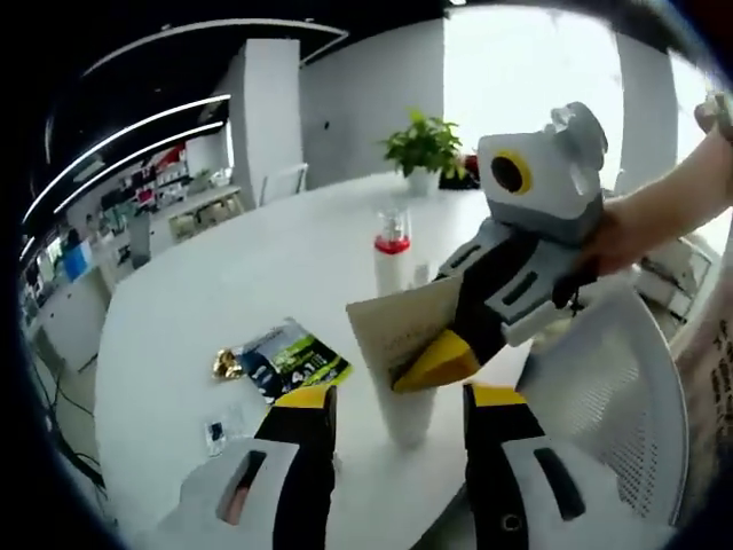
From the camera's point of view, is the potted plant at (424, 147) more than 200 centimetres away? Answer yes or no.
No
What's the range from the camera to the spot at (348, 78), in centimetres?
215.9 centimetres
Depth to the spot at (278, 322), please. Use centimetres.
36.1 centimetres
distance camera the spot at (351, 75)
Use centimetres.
212.4 centimetres
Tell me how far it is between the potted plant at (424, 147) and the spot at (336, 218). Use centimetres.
47.9 centimetres
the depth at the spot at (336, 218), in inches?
30.2 inches
